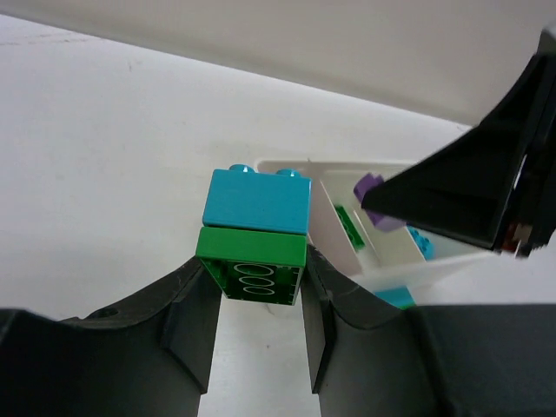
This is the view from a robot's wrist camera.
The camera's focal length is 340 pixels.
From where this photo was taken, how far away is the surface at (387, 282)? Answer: The depth is 33.5 centimeters.
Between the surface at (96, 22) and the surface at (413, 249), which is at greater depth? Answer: The farther one is the surface at (96, 22).
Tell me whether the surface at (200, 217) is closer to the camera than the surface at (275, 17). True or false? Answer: True.
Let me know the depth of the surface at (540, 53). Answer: Its depth is about 16.4 centimeters.
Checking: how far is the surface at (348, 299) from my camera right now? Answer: Looks like 8.5 centimeters.
